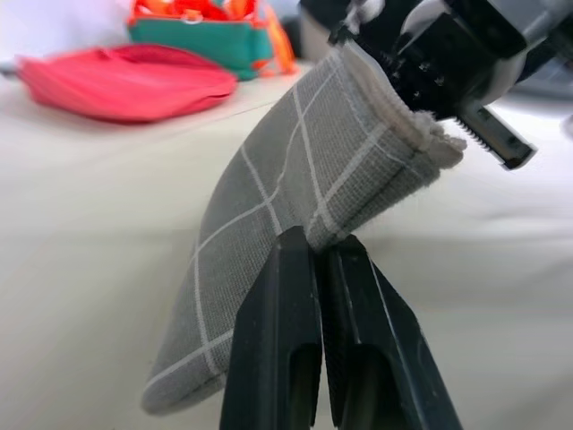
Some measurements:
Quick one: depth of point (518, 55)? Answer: 166 millimeters.
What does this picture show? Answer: A grey plaid cloth item is held between black gripper fingers and another robotic gripper above a pale surface, with a red pouch and a green and orange item blurred behind.
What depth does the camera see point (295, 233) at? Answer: 79 millimeters.
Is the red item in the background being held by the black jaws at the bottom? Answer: No, the red item is lying on the pale surface.
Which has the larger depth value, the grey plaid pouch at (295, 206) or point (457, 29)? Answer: Point (457, 29).
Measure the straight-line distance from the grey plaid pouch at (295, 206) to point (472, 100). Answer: 139 millimeters.
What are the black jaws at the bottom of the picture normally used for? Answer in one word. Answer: Gripping
